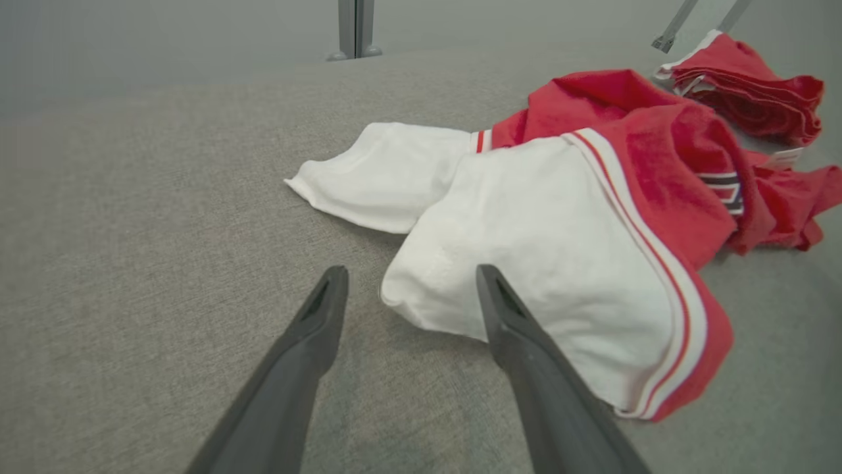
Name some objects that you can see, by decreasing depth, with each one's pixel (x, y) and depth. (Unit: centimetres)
1. folded red cloth: [724, 74], 31.3 cm
2. folded red cloth: [770, 206], 22.4 cm
3. red and white garment: [604, 232], 13.6 cm

